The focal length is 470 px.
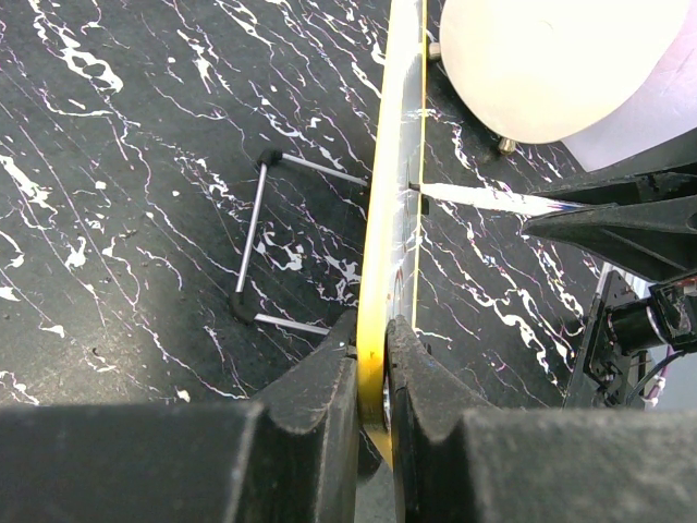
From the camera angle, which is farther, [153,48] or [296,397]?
[153,48]

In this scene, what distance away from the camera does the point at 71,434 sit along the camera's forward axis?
35 millimetres

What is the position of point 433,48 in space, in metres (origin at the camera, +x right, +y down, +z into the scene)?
(0.109, -0.270, 0.591)

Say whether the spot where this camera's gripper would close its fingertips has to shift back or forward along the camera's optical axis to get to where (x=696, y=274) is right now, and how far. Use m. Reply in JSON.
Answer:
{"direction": "forward", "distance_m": 0.066}

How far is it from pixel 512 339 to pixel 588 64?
30.1 cm

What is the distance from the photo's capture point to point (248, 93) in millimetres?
428

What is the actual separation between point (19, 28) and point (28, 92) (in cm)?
5.2

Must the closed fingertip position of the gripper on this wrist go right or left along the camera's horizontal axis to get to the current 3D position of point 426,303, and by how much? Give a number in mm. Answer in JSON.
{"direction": "right", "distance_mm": 67}

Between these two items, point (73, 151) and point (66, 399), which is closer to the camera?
point (66, 399)

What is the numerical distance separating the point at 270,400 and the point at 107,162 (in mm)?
313

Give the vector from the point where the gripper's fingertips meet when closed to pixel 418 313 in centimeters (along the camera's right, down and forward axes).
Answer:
(5.8, 2.9, 28.5)

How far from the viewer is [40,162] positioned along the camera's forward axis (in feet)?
1.032

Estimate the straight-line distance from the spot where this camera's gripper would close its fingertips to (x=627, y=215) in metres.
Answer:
0.139

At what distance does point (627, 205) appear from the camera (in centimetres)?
22.9

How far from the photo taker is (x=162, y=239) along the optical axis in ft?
1.107

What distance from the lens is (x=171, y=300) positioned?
12.77 inches

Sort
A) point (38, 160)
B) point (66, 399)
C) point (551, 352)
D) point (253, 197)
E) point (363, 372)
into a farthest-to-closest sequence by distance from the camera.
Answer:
point (551, 352) > point (253, 197) > point (38, 160) > point (66, 399) > point (363, 372)

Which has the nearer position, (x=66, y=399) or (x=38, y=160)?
(x=66, y=399)

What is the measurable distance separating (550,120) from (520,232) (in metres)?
0.136

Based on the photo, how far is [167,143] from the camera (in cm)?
36.6

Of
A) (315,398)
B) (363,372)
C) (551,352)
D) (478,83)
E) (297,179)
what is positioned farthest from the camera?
(478,83)

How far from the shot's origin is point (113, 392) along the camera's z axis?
0.939ft

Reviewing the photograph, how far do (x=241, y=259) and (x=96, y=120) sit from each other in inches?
5.52

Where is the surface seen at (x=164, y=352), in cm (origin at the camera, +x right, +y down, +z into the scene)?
(-11.7, 5.9, 31.0)

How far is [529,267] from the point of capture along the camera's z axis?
1.825 ft

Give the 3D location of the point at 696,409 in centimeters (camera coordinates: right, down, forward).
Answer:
(51.5, 21.8, 65.2)

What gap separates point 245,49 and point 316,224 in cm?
18.2
